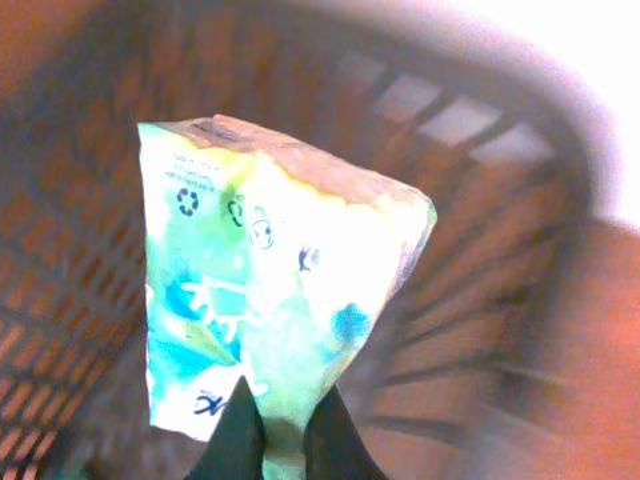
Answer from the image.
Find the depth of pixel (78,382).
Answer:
approx. 0.355 metres
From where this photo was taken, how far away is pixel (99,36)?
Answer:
approx. 0.236 metres
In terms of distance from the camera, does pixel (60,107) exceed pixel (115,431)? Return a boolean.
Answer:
false
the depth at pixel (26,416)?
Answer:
approx. 0.316 metres
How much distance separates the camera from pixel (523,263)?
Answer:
approx. 0.237 metres
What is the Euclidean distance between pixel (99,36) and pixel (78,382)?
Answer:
approx. 0.278 metres
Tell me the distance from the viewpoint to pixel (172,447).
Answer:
approx. 0.360 metres
